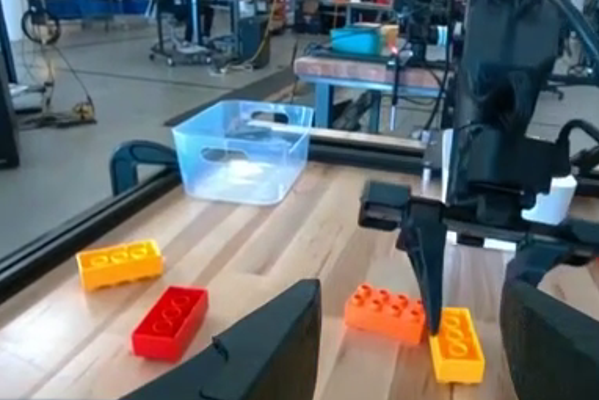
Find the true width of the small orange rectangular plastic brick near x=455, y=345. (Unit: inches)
1.4
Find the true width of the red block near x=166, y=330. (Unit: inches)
1.5
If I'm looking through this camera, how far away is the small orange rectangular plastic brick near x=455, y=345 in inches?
14.6
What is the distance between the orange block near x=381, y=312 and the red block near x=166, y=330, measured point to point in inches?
6.3
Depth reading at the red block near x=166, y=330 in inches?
14.1
